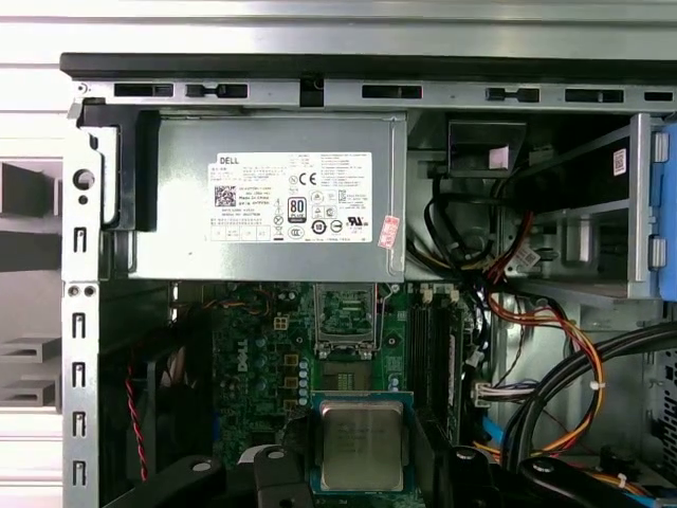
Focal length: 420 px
Q1. Of the Cpu at pixel (x=362, y=446) and the surface at (x=30, y=222), which has the smaller depth? Format: JSON
A1. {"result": "Cpu at pixel (x=362, y=446)"}

Q2. Need depth of the surface at (x=509, y=340) from the camera. Answer in centimeters. No need to be exact. Format: JSON
A2. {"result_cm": 35}

Q3. How far away from the viewer does the surface at (x=59, y=397) sit in centimeters? No need to be exact. Format: JSON
A3. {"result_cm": 31}

